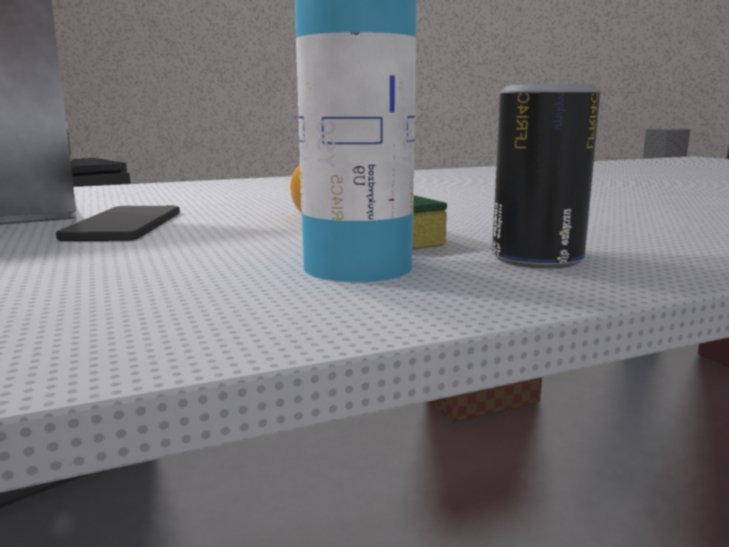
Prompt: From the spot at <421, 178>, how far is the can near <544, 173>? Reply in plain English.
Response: roughly 55.7 centimetres

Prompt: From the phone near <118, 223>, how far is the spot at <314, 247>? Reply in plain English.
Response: roughly 24.1 centimetres

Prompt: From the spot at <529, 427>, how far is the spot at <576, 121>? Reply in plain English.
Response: roughly 154.9 centimetres

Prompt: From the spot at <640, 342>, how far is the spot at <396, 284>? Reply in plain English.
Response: roughly 14.5 centimetres

